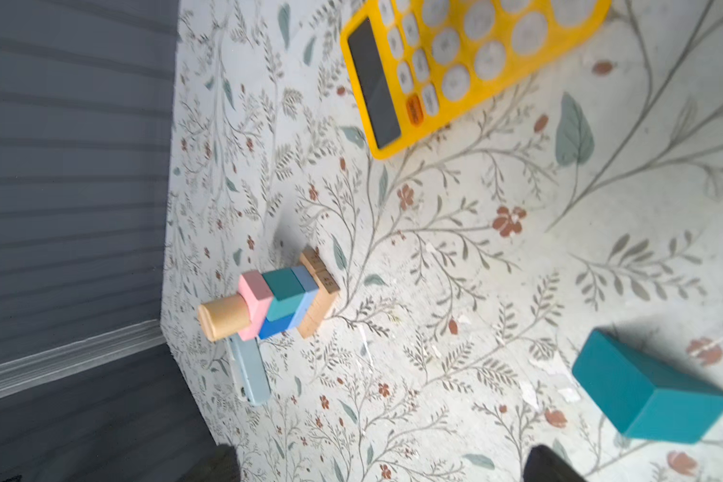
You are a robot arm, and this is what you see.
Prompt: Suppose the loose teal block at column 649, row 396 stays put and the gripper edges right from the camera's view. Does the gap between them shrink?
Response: yes

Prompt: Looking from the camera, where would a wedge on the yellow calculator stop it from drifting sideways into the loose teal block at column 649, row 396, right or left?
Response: right

